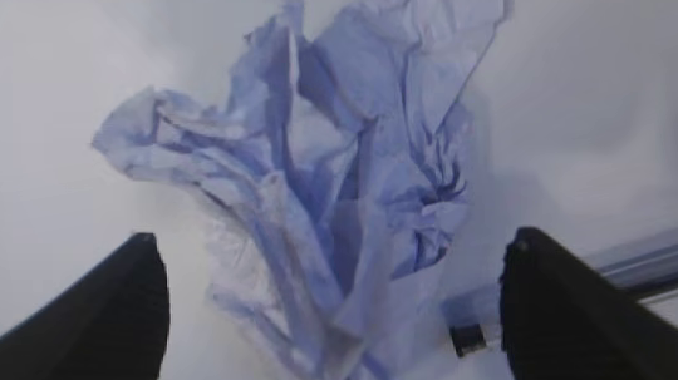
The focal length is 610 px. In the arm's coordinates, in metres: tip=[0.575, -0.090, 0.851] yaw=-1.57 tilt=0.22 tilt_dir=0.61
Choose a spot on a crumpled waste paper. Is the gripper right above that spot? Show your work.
Crumpled waste paper: at (334, 206)
Going straight down, the gripper lands at: (330, 248)
Error right in the image ≈ 0.000 m
Error up in the image ≈ 0.007 m
Image right, in the arm's axes = (cos(yaw), sin(yaw)) = (cos(-1.57), sin(-1.57)) = (0.001, -1.000)
Image up, in the arm's axes = (-sin(yaw), cos(yaw)) = (1.000, 0.001)
Move = error right × image right + error up × image up = 0.000 × (0.001, -1.000) + 0.007 × (1.000, 0.001) = (0.007, 0.000) m
New position = tip + move = (0.575, -0.090) + (0.007, 0.000) = (0.582, -0.090) m
Distance to move = √(0.007² + 0.000²) = 0.007 m
Lined up (within 0.02 m)? 0.007 < 0.02, so yes
